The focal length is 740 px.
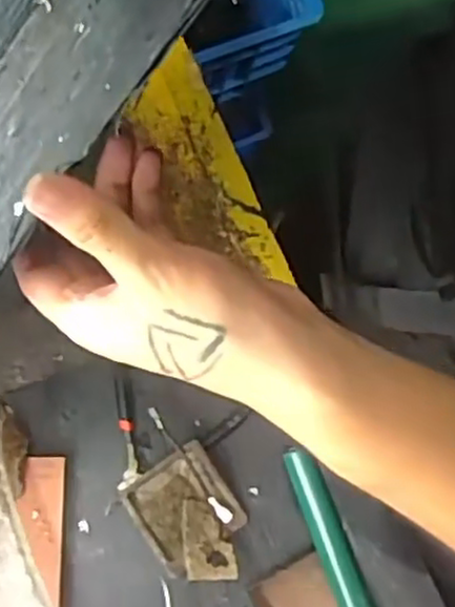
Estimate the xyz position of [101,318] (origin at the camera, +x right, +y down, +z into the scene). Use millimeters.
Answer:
(-52, 6, 297)

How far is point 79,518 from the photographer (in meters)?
0.552

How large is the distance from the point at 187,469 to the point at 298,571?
0.107 meters

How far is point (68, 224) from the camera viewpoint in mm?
262

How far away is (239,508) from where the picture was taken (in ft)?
1.860

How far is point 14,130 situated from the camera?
13.66 inches

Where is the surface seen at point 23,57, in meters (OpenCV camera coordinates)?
(-0.102, -0.123, 0.352)

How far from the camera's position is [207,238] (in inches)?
24.85

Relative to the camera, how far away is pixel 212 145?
0.654 m

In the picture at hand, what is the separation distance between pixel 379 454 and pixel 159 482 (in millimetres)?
295

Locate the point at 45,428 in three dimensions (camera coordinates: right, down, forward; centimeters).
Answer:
(-14.0, 9.5, 56.1)

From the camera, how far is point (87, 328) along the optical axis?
0.994 ft

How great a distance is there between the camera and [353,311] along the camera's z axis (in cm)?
48.9

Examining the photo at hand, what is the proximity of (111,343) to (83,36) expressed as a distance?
13.8 centimetres

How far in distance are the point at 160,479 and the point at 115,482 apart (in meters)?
0.035

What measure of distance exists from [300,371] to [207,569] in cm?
29.6

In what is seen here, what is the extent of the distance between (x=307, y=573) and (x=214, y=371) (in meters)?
0.325

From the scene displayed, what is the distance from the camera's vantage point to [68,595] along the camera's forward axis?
538mm
